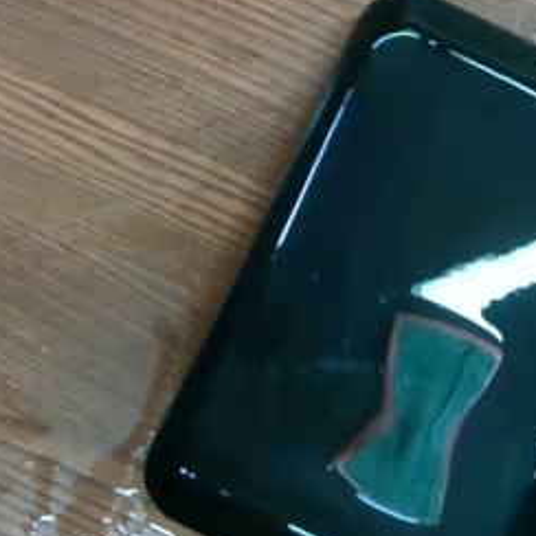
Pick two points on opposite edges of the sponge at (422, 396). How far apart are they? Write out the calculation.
Real size ≈ 10.1 cm
Opposite edges: (378, 511), (451, 325)
Size in pixels = sqrt((451 - 378)^2 + (511 - 325)^2) = 200 px
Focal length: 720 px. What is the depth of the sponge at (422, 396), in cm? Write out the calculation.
Depth = focal length * real size / size in pixels = 720 * 10.1 / 200 = 36.4 cm
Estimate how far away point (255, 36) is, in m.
0.370
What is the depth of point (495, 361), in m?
0.359
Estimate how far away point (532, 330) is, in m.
0.359
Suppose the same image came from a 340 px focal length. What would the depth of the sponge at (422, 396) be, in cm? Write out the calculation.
Depth = focal length * real size / size in pixels = 340 * 10.1 / 200 = 17.2 cm
